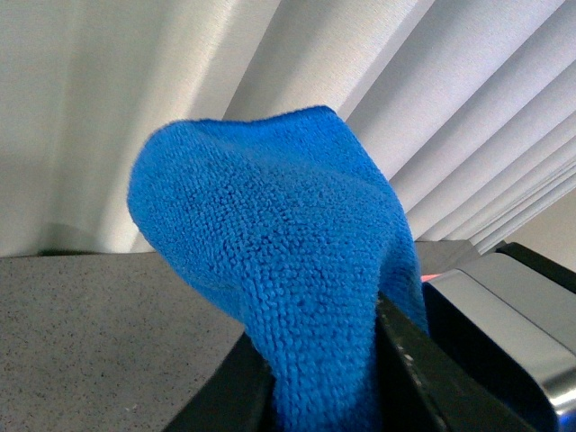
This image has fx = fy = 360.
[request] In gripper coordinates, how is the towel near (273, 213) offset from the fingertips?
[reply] 0.5 inches to the left; 1.2 inches up; 0.2 inches back
